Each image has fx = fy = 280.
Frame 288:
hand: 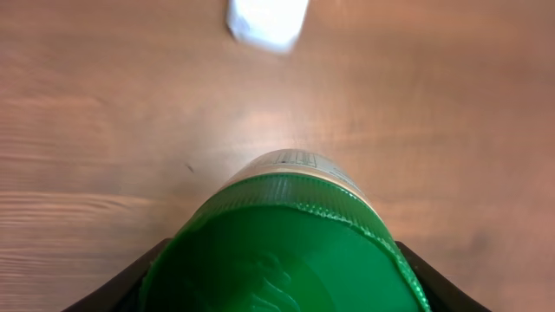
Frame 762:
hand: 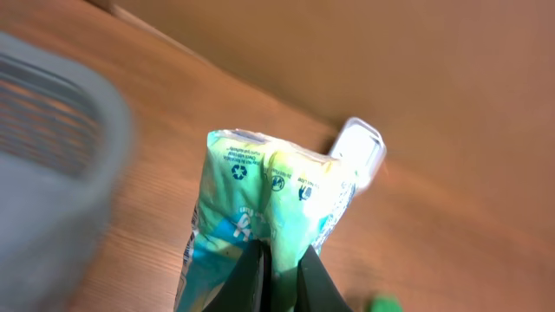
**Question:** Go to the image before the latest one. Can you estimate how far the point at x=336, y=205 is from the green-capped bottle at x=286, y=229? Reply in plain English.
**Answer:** The vector from the green-capped bottle at x=286, y=229 to the point at x=336, y=205 has a length of 1.4 centimeters.

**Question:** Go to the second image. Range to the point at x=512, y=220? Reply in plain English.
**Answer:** From where the picture was taken, the point at x=512, y=220 is about 78.1 centimeters away.

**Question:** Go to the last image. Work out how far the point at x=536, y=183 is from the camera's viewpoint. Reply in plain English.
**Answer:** The point at x=536, y=183 lies at roughly 64.3 centimeters from the camera.

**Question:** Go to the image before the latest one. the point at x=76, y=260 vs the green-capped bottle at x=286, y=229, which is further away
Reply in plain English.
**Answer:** In terms of distance to the camera, between the point at x=76, y=260 and the green-capped bottle at x=286, y=229 the larger belongs to the point at x=76, y=260.

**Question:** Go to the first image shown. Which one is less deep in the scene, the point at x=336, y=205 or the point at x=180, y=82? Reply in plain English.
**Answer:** Of the point at x=336, y=205 and the point at x=180, y=82, the lower depth value goes to the point at x=336, y=205.

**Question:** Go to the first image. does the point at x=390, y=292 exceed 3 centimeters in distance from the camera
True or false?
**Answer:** true

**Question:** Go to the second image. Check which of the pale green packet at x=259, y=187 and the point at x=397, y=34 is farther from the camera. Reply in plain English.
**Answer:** As for the pale green packet at x=259, y=187 and the point at x=397, y=34, the farther away is the point at x=397, y=34.

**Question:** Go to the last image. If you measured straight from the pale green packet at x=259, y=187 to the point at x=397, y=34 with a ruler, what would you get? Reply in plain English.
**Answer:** In the real scene, the pale green packet at x=259, y=187 and the point at x=397, y=34 are separated by 46.4 centimeters, point to point.

